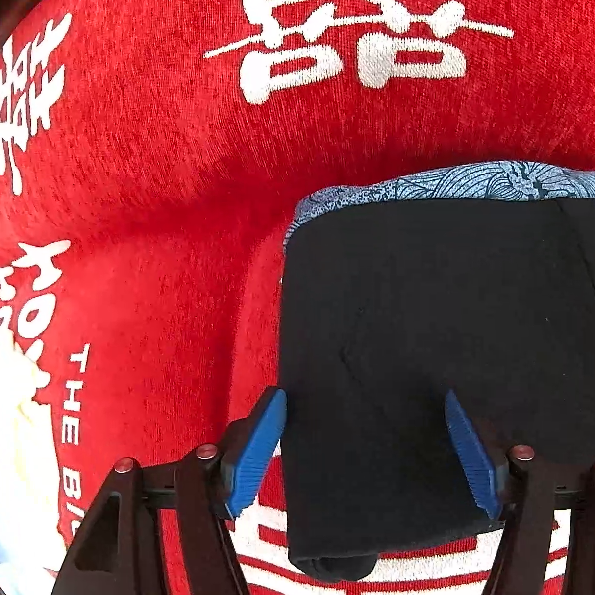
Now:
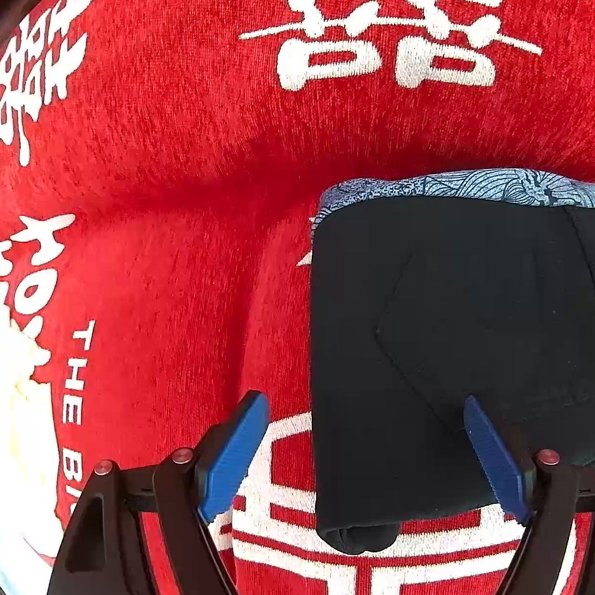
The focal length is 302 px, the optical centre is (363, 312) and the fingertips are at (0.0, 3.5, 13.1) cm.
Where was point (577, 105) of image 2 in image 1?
[559, 88]
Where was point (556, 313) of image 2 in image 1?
[546, 315]
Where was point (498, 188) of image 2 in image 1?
[480, 185]
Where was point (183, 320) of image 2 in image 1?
[171, 342]
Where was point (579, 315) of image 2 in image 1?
[573, 315]
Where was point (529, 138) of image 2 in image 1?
[511, 129]
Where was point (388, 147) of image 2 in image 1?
[364, 153]
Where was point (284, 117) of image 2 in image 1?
[252, 132]
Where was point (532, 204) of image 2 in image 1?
[520, 199]
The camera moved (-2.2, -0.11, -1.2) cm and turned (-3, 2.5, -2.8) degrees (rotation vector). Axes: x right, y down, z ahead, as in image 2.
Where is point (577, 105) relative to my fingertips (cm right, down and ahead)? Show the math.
Match in image 1: (559, 88)
Lens distortion: too large to triangulate
Depth by eye ≈ 14.1 cm
Right of the camera ≈ 16.0 cm
Down from the camera ≈ -15.5 cm
From the fingertips = (right, down, depth) − fingertips = (16.0, -15.5, 14.1) − (0.0, 3.5, 13.1) = (16.0, -19.0, 1.0) cm
If I closed now, would that point be between the fingertips? no
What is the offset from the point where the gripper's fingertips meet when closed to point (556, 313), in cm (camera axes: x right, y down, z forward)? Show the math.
Match in image 1: (546, 315)
Lens distortion: too large to triangulate
Depth by eye ≈ 14.8 cm
Right of the camera ≈ 11.1 cm
Down from the camera ≈ 0.1 cm
From the fingertips = (right, down, depth) − fingertips = (11.1, 0.1, 14.8) − (0.0, 3.5, 13.1) = (11.1, -3.4, 1.7) cm
If I closed now, would that point be between the fingertips? no
